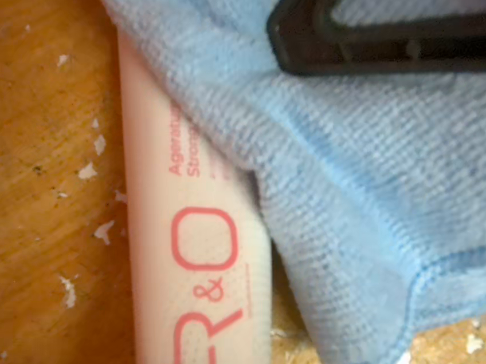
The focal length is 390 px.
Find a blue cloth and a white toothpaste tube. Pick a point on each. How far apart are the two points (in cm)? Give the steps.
Blue cloth: pixel (423, 178), depth: about 8.6 cm
White toothpaste tube: pixel (198, 235), depth: about 8.3 cm
Gap across the image: about 5.2 cm
Depth gap = 8.6 - 8.3 = 0.3 cm
Total distance = sqrt(gap across the image^2 + depth gap^2) = sqrt(5.2^2 + 0.3^2) = 5.2 cm
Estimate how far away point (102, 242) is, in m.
0.107
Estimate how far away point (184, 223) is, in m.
0.084
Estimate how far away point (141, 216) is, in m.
0.087
